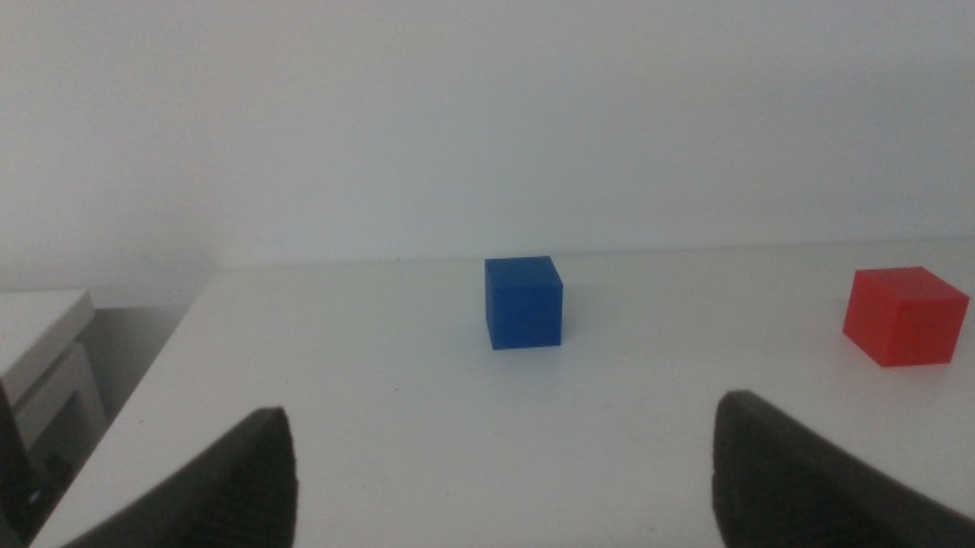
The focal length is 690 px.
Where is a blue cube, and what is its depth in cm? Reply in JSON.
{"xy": [523, 302], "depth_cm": 48.8}
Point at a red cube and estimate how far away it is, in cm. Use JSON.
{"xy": [905, 317], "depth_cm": 45.3}
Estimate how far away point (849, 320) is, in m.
0.508
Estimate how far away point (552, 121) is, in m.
0.611
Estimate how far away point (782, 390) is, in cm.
45.3
